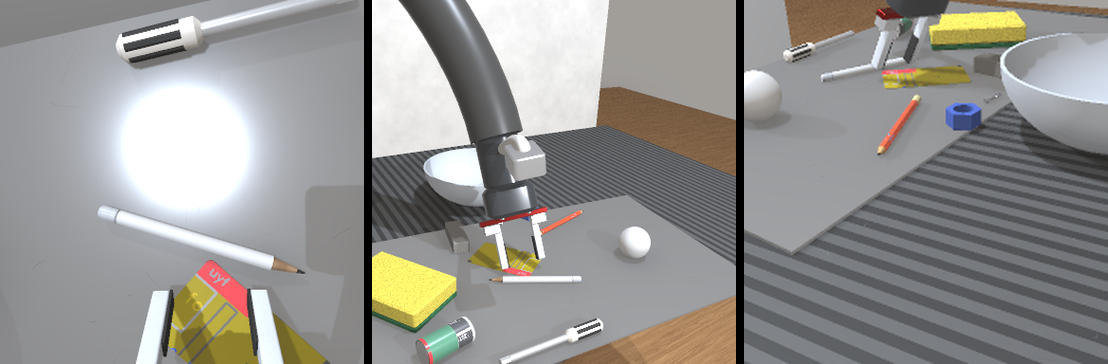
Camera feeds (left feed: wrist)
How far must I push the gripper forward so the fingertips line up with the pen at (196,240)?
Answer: 16 mm
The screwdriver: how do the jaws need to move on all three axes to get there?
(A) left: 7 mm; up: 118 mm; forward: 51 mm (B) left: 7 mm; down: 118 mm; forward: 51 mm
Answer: (A)
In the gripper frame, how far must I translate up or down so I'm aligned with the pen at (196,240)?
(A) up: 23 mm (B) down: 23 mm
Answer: (A)
